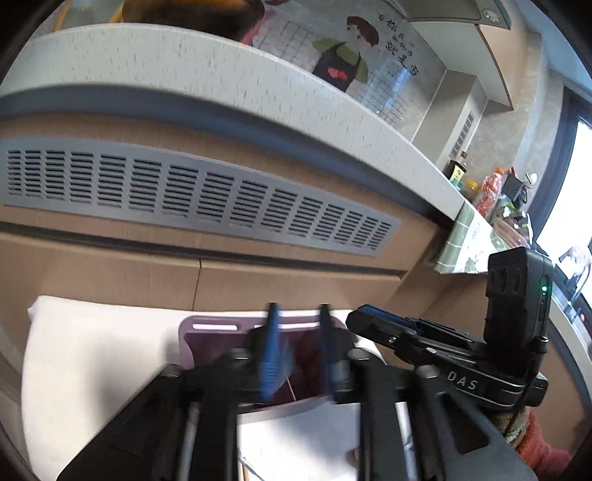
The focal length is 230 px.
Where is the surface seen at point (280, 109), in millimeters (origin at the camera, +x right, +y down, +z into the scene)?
(-13, -118, 165)

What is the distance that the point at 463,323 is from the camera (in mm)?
658

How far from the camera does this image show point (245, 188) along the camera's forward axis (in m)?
0.227

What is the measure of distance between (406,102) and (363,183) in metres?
0.888

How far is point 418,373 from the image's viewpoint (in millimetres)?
63

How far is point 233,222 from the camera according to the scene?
246mm

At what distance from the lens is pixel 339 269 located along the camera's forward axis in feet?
1.298

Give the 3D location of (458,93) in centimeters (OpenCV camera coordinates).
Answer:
(77.9, -75.5, 68.2)

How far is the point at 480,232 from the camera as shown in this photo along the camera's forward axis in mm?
488

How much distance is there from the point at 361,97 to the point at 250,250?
82.1 centimetres

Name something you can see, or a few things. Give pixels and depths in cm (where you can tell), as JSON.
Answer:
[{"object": "maroon utensil caddy", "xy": [215, 328], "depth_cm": 19.2}, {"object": "long grey vent", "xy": [192, 200], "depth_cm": 21.0}, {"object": "table", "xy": [93, 351]}]

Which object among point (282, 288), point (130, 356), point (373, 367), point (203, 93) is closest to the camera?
point (373, 367)

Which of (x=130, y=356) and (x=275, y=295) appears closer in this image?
(x=130, y=356)

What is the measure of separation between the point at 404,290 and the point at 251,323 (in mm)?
475

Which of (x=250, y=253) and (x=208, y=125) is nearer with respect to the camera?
(x=208, y=125)

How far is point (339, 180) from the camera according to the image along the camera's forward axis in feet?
0.869

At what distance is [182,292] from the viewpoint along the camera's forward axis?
0.281m

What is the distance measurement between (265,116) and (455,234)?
43.9 centimetres
